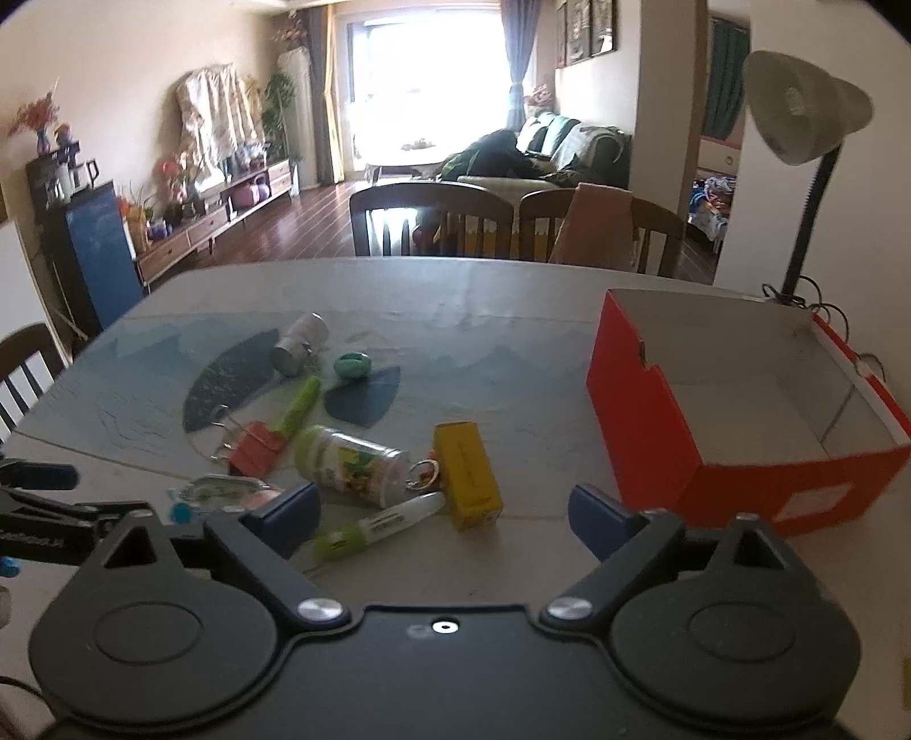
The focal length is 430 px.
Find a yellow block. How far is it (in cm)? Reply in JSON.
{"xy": [470, 484], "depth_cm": 27.7}
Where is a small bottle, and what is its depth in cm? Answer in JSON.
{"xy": [362, 468], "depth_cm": 28.1}
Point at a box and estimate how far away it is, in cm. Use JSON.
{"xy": [732, 404], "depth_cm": 37.7}
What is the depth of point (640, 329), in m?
0.367
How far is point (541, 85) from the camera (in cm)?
354.5
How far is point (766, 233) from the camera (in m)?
0.764
